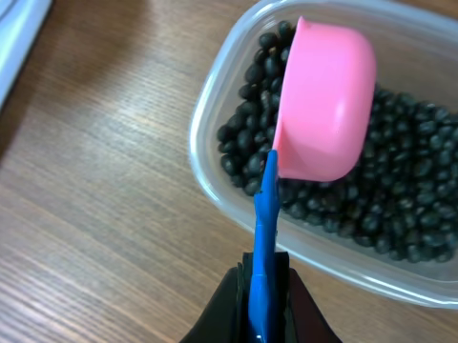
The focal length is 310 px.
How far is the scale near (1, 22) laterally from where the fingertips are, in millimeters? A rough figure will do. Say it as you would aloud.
left: one hundred ninety millimetres
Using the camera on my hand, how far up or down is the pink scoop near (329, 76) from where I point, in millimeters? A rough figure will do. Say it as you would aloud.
up: fifty-four millimetres
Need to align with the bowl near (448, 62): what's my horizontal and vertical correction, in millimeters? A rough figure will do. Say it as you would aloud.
right: one hundred twenty-three millimetres and up: fifty-two millimetres
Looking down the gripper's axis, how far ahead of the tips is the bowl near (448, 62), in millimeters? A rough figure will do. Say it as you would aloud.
one hundred forty-six millimetres
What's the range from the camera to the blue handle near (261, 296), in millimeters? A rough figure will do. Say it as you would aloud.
seventy-two millimetres
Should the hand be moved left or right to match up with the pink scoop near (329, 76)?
right
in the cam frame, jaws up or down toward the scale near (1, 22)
up
